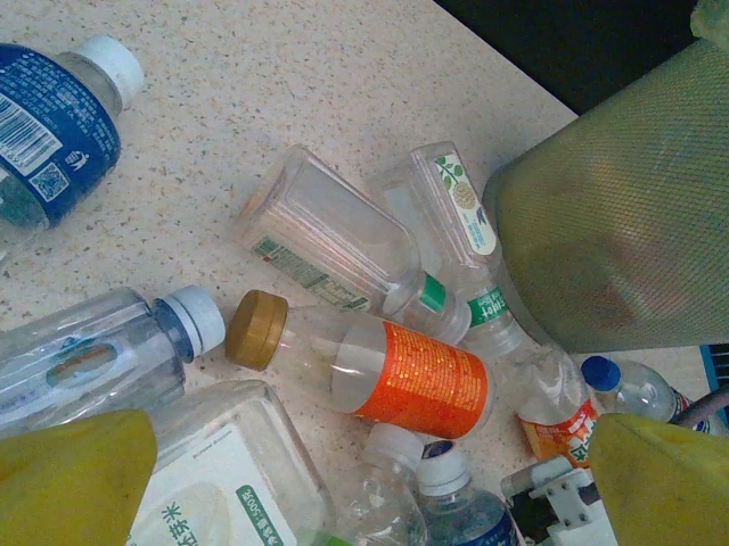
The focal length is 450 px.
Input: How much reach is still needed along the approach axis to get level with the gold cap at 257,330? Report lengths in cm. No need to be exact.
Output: Around 11 centimeters.
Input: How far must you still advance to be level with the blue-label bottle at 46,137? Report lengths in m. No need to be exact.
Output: Around 0.10 meters.
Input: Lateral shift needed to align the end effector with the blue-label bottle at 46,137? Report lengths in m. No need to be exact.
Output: Left 0.12 meters.
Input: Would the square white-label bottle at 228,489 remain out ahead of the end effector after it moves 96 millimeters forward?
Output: No.
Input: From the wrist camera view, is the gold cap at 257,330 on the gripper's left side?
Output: Yes.
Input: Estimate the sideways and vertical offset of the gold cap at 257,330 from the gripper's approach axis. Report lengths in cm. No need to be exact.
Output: Left 5 centimeters and down 5 centimeters.
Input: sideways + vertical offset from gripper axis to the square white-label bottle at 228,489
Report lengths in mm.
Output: Left 57 millimeters and down 85 millimeters.
